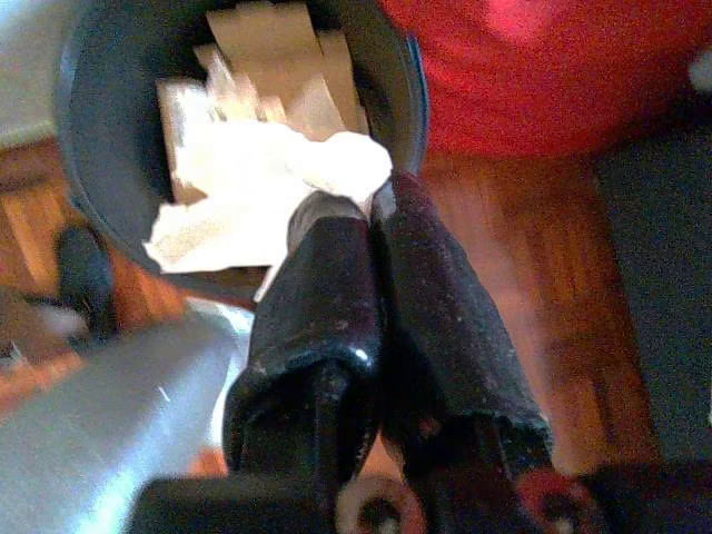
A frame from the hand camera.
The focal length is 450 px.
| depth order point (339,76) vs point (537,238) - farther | point (537,238) |
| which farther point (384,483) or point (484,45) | point (484,45) |
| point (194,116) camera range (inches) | 18 |
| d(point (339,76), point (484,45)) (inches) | 7 |
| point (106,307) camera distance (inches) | 25 |
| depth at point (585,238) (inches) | 26 |
